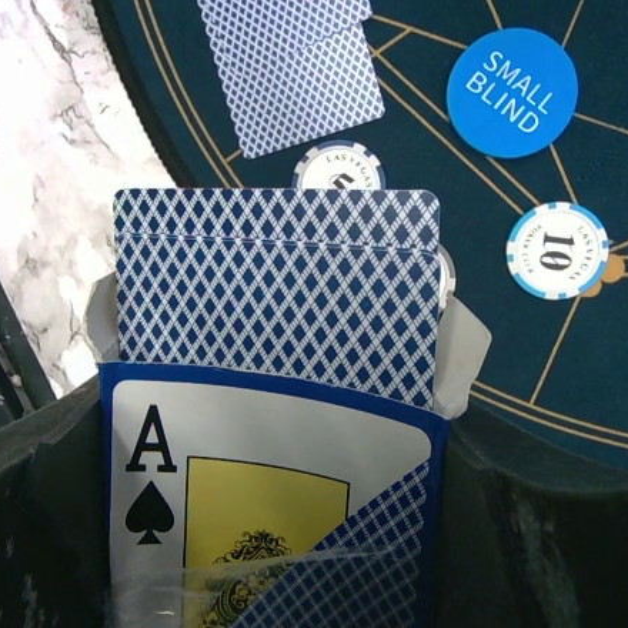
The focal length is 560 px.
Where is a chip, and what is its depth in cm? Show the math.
Position in the image: (557, 249)
Opposite edges: (507, 250), (608, 250)
Size in pixels = 608 - 507 = 101 px
Actual size ~ 4.0 cm
Depth = focal length * actual size / size in pixels = 560 * 4.0 / 101 = 22.2 cm
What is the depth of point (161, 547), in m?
0.11
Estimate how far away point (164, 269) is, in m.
0.10
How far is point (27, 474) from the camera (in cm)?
7.7
